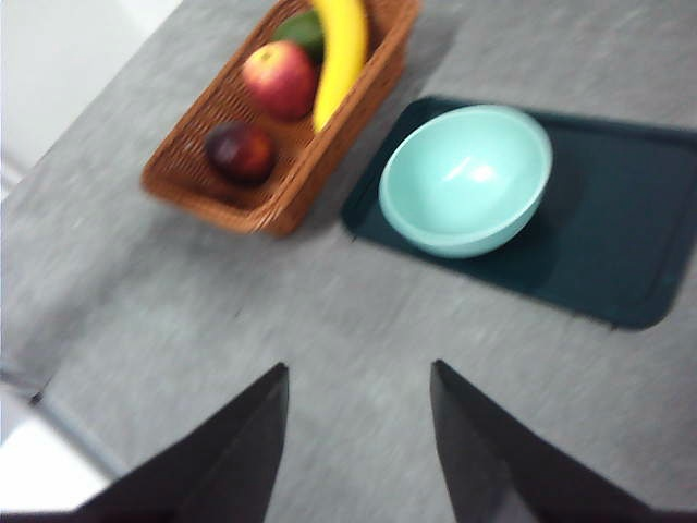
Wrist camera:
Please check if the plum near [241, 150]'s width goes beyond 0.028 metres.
Yes
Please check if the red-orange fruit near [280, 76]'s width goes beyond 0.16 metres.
No
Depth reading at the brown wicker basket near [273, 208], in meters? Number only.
0.408
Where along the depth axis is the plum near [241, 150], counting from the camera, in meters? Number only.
0.469
